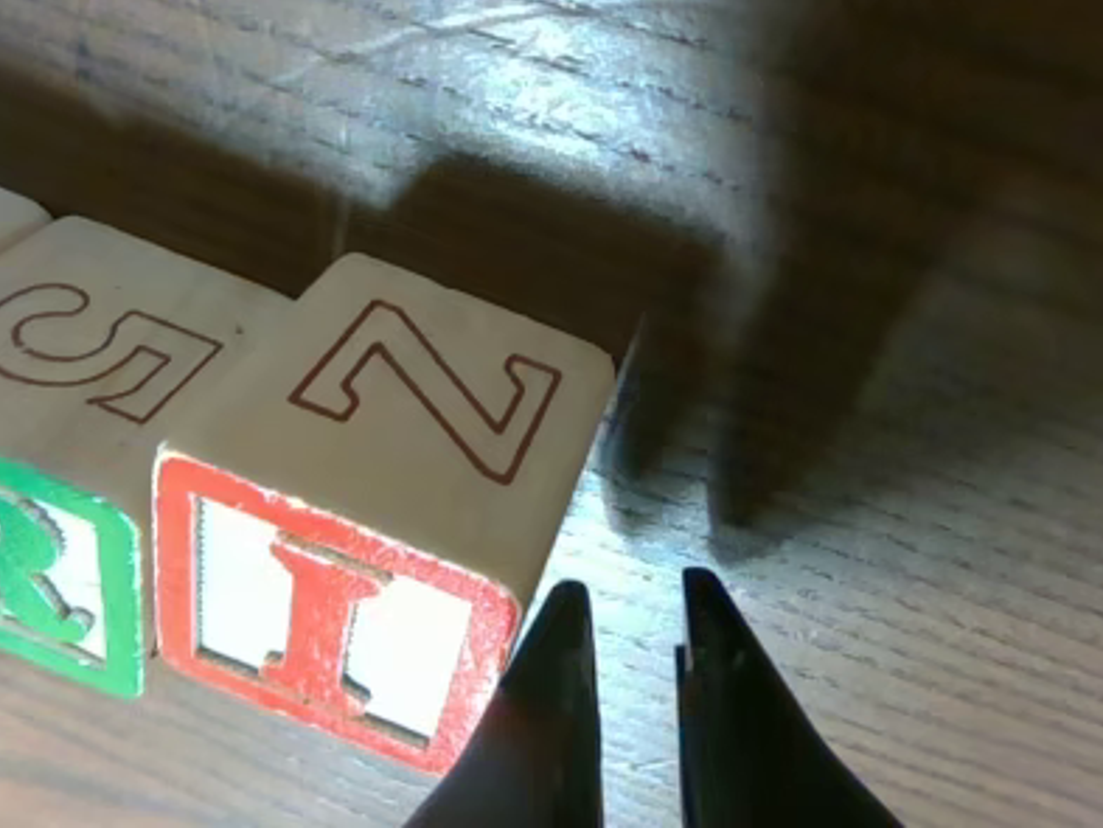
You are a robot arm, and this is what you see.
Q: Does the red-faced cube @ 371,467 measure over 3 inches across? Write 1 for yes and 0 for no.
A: 0
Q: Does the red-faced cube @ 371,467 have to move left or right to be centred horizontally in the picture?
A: right
